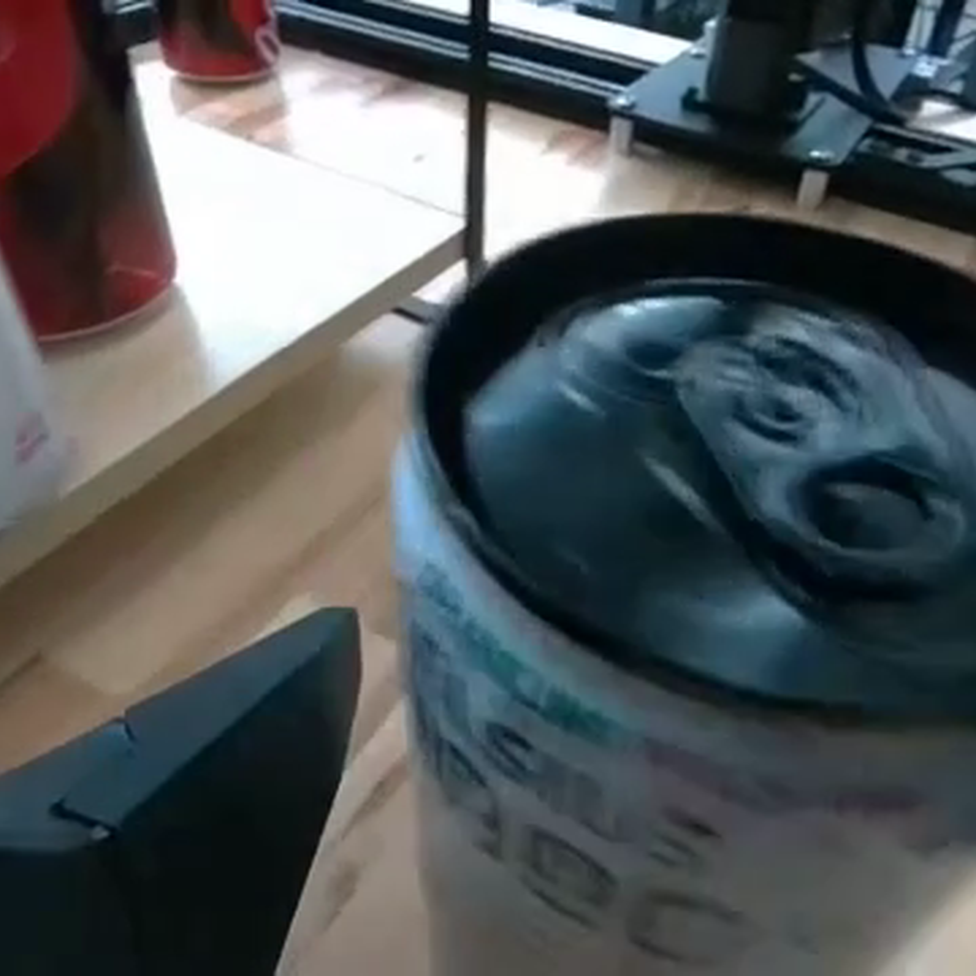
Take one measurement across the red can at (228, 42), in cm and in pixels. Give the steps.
Physical size ≈ 6.3 cm
Edges: (161, 42), (277, 42)
Size in the image = 277 - 161 = 116 px
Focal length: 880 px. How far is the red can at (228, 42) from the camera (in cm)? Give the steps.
Distance = focal length · physical size / size in the image = 880 · 6.3 / 116 = 47.8 cm
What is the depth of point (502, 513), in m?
0.070
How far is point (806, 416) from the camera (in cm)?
7.9
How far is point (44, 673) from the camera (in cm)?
21.9
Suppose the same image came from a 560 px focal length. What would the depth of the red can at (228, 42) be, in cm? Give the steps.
Distance = focal length · physical size / size in the image = 560 · 6.3 / 116 = 30.4 cm
